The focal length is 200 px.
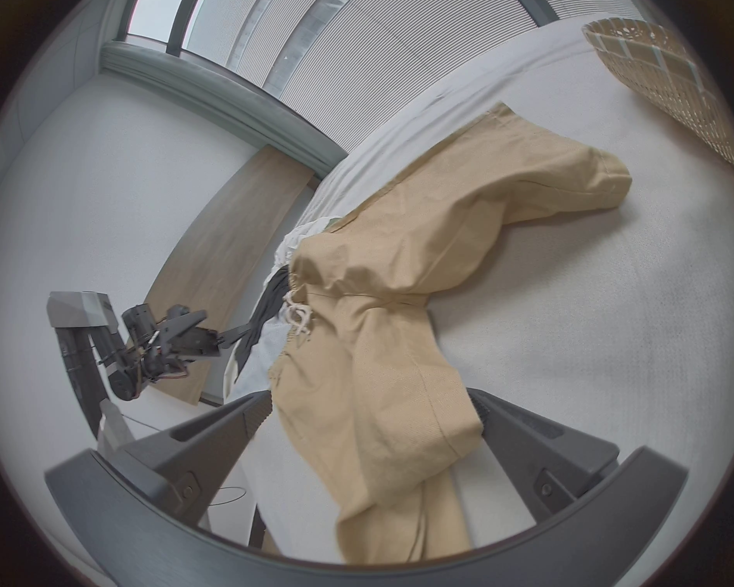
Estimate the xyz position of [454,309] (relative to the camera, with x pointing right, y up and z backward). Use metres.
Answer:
(0.065, -0.012, -0.142)

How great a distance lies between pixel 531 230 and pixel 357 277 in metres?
0.142

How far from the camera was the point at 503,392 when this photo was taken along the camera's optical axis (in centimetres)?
9.3

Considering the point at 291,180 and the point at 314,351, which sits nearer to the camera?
the point at 314,351

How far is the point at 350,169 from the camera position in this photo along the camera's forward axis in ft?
2.312

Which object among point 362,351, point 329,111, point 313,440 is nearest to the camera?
point 362,351

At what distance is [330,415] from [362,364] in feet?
0.413

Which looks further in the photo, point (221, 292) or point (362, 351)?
point (221, 292)

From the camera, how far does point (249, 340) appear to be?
0.464m

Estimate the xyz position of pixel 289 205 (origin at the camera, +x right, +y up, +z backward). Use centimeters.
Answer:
(-45.5, 52.0, -108.1)

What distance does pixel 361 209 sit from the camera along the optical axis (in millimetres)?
367

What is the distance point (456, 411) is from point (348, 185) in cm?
60.4

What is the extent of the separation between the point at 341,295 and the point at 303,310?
137mm

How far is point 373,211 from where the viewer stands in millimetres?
332

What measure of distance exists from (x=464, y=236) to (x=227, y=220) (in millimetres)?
1115

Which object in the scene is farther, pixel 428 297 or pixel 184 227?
pixel 184 227

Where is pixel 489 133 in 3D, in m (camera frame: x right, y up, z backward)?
(0.145, 0.189, -0.175)

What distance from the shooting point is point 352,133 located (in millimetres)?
1022

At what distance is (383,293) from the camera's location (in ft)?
0.508

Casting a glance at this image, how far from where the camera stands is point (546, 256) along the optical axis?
10.0cm

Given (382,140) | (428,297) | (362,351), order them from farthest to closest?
1. (382,140)
2. (428,297)
3. (362,351)

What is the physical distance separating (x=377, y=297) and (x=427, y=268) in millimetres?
52

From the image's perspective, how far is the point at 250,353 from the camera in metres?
0.437
